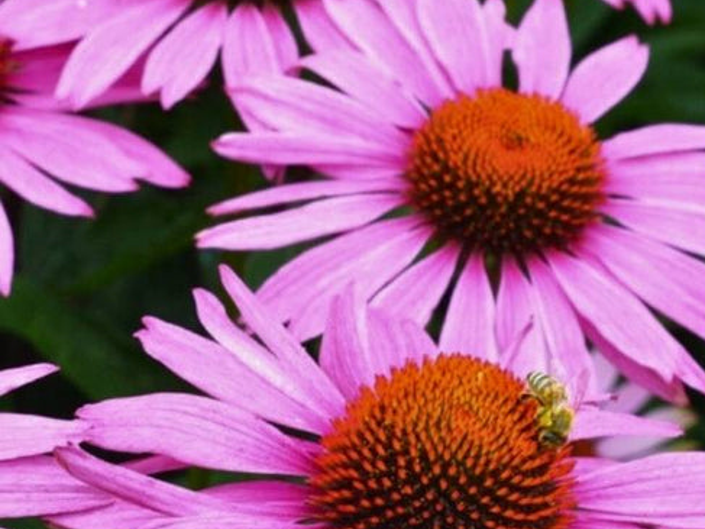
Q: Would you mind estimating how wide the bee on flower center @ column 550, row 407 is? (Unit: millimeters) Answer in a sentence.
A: I'd say 4 mm.
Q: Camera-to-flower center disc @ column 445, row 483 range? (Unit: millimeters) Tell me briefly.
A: 399 mm from the camera.
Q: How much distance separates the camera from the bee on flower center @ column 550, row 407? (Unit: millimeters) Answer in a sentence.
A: I'd estimate 402 mm.
